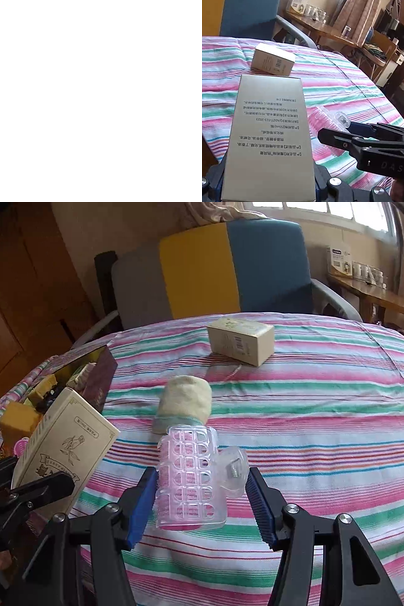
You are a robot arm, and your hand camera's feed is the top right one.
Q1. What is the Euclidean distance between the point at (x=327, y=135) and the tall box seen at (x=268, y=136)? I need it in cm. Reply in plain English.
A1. The estimated distance from the tall box seen at (x=268, y=136) to the point at (x=327, y=135) is 10.5 cm.

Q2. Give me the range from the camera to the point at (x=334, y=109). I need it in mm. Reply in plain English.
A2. The camera is separated from the point at (x=334, y=109) by 352 mm.

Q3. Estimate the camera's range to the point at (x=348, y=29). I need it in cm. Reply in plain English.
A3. Looking through the camera, the point at (x=348, y=29) is about 118.8 cm away.

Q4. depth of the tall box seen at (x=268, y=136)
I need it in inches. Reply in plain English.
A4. The tall box seen at (x=268, y=136) is at a depth of 3.6 in.

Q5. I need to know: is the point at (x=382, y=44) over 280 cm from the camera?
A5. no

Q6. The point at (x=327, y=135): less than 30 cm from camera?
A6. yes

